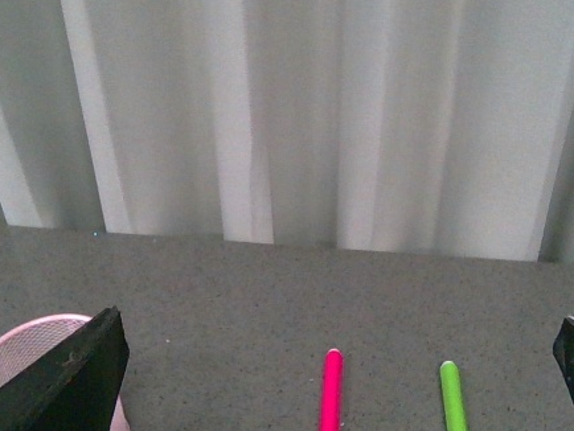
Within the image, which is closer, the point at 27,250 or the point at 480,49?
the point at 480,49

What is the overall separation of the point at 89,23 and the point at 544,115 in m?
0.47

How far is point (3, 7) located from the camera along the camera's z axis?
564mm

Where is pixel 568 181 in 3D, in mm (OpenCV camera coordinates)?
(322, -39, 597)

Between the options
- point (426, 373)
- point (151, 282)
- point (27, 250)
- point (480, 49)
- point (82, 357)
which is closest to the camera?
point (82, 357)

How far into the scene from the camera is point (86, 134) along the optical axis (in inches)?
25.56

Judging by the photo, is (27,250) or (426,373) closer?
(426,373)

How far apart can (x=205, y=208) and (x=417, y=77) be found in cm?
31.3

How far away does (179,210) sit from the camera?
687 mm

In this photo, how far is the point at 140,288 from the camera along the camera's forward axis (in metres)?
0.57

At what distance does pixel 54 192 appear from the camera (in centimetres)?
68.9

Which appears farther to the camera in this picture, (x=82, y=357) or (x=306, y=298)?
(x=306, y=298)

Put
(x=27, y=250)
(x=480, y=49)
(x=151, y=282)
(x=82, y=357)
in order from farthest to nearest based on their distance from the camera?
(x=27, y=250) → (x=151, y=282) → (x=480, y=49) → (x=82, y=357)

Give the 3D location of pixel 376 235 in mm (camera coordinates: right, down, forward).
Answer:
(107, 24, 633)

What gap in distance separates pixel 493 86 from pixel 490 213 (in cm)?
14.6

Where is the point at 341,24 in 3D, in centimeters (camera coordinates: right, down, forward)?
(5.6, -19.6, 53.7)

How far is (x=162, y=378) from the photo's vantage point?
0.47 meters

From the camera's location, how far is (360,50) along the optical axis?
0.53 metres

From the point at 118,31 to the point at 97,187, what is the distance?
227mm

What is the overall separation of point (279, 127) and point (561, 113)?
0.954 ft

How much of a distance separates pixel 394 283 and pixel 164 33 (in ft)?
1.22

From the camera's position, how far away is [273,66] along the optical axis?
55.8 cm

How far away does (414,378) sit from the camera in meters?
0.46
